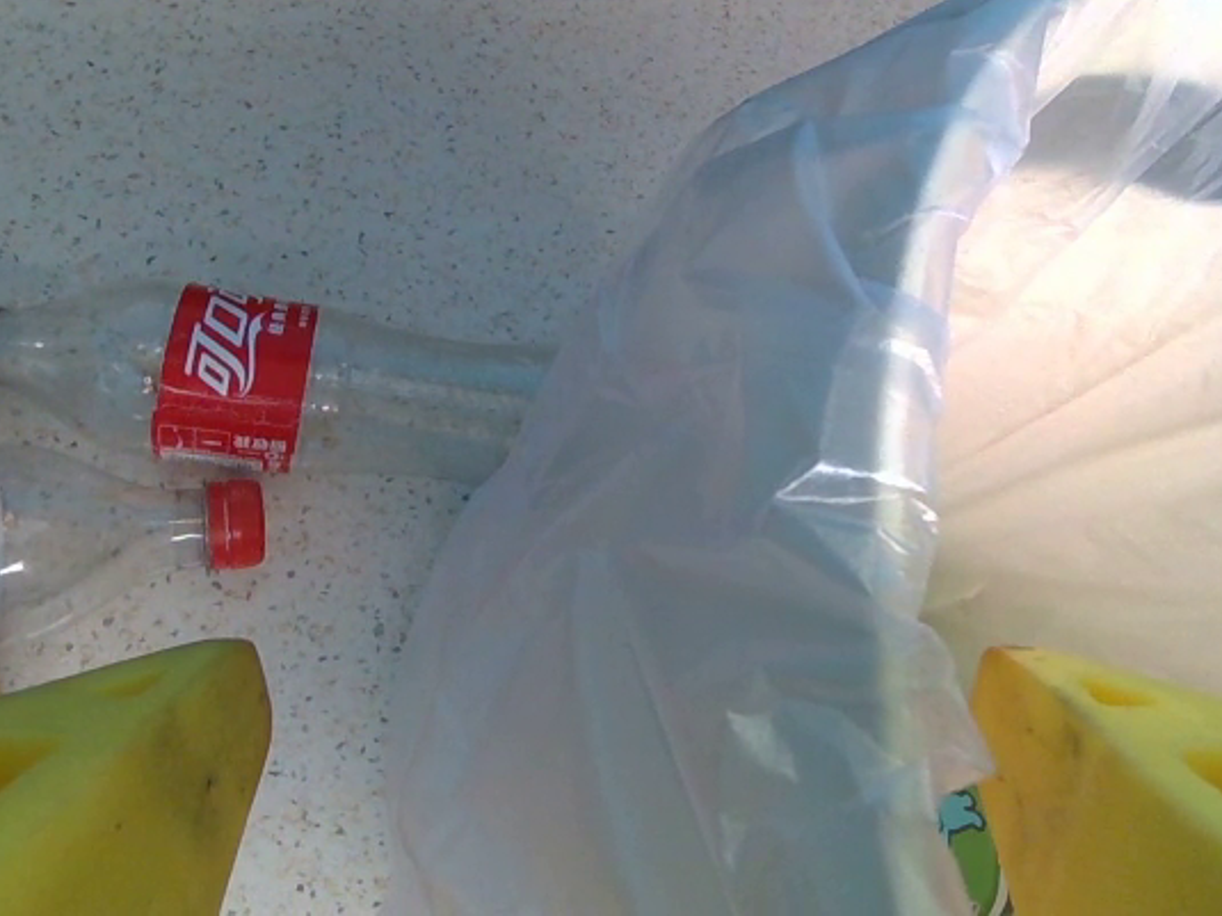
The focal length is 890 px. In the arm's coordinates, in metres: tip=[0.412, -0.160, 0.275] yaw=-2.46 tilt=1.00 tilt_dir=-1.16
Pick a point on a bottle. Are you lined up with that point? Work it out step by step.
Bottle: at (179, 373)
Going straight down, the gripper lands at: (331, 776)
Error right in the picture ~ -0.071 m
Error up in the picture ~ 0.116 m
Picture right, in the arm's axes = (cos(yaw), sin(yaw)) = (cos(-2.46), sin(-2.46)) = (-0.777, -0.630)
Picture up, in the arm's axes = (-sin(yaw), cos(yaw)) = (0.630, -0.777)
Move = error right * picture right + error up * picture up = -0.071 * (-0.777, -0.630) + 0.116 * (0.630, -0.777) = (0.128, -0.045) m
Goal = tip + move = (0.412, -0.160) + (0.128, -0.045) = (0.540, -0.205) m
Length of the move = sqrt(0.128**2 + (-0.045)**2) = 0.136 m
Lined up (within 0.02 m)? 0.136 >= 0.02, so no
